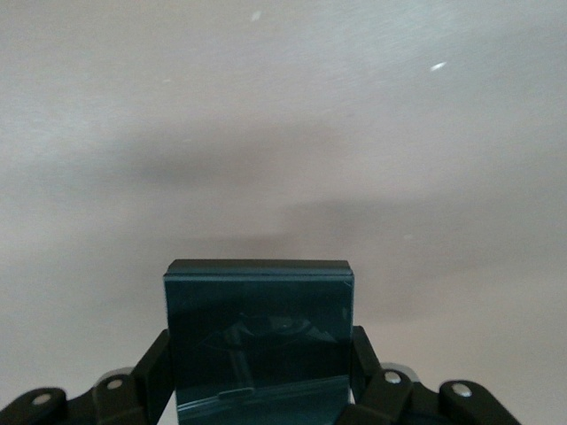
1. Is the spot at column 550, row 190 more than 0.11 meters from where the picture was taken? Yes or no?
yes
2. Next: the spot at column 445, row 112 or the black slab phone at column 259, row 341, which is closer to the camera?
black slab phone at column 259, row 341
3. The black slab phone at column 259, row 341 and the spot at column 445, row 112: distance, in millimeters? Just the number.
154
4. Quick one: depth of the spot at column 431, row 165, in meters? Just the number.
0.197
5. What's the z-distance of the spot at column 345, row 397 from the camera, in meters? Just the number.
0.135
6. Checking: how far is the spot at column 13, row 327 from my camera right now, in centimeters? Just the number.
23.3
